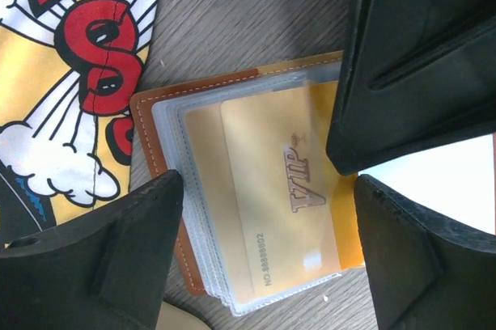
Any idea how wide the gold card at (284, 192) is in inches?
1.6 inches.
From the camera, how far is the gold card at (284, 192) in inches?
5.6 inches.
